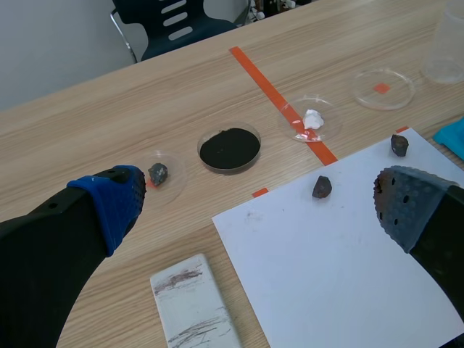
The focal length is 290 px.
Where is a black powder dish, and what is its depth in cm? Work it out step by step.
Pixel: (230, 151)
Edge pixels: (200, 156), (260, 142)
Size in pixels = sqrt((260 - 200)^2 + (156 - 142)^2) = 62 px
Real size: about 8.6 cm
Distance = focal length * real size / size in pixels = 290 * 8.6 / 62 = 40.2 cm
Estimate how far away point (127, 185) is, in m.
0.099
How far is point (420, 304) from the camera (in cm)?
26.5
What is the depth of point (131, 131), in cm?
45.2
